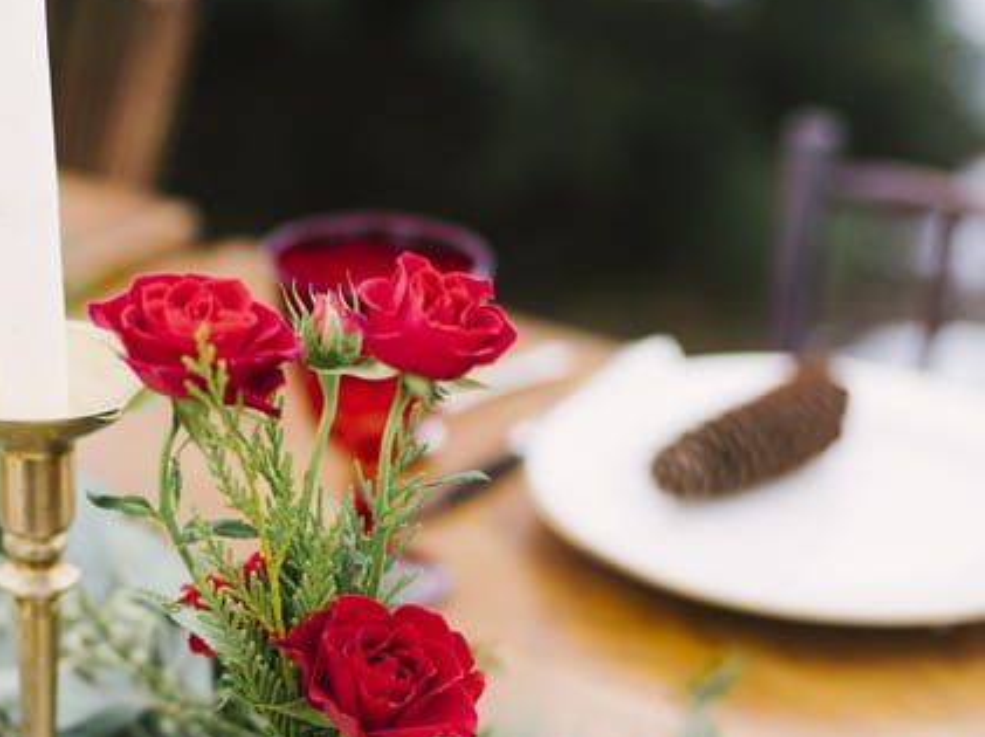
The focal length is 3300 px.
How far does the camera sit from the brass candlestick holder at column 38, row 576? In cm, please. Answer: 86.8 centimetres.
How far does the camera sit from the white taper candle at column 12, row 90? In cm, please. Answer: 81.2 centimetres.
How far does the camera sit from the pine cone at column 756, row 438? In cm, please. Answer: 122.8 centimetres.
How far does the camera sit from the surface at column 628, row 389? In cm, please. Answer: 132.1 centimetres.
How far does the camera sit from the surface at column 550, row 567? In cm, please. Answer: 122.0 centimetres.
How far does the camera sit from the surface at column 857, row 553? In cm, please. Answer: 120.5 centimetres.
